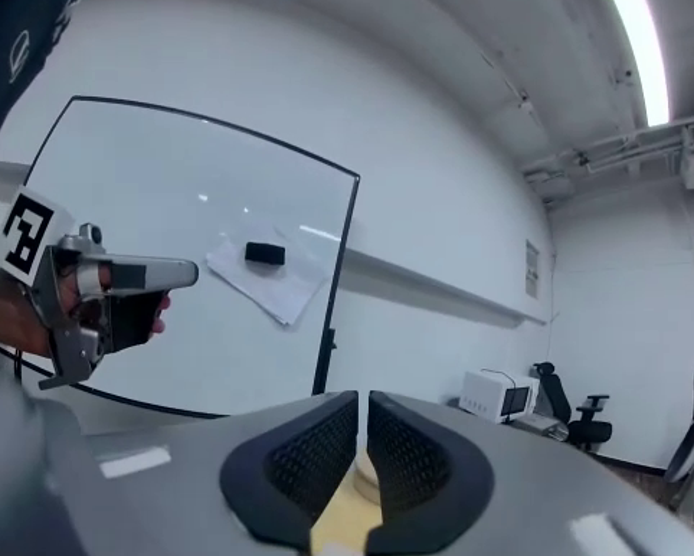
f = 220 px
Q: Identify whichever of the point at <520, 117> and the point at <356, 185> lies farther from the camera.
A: The point at <520, 117>
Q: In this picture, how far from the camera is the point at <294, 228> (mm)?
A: 683 mm
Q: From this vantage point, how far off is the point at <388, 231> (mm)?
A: 1025 mm
